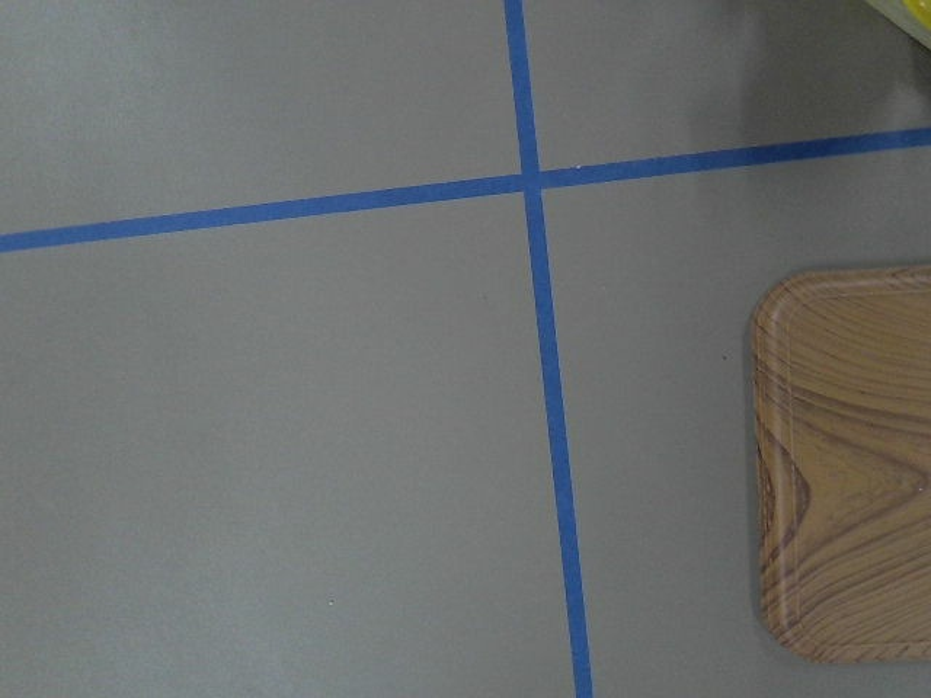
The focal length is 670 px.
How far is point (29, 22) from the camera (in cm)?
40.1
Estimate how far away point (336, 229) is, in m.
0.397
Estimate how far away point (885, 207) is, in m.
0.377
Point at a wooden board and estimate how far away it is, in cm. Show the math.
Location: (841, 338)
Endpoints: (842, 272), (842, 660)
Size in the image = 660 - 272 = 388 px
Physical size ≈ 22.0 cm
Depth = focal length * physical size / size in the image = 670 * 22.0 / 388 = 38.0 cm
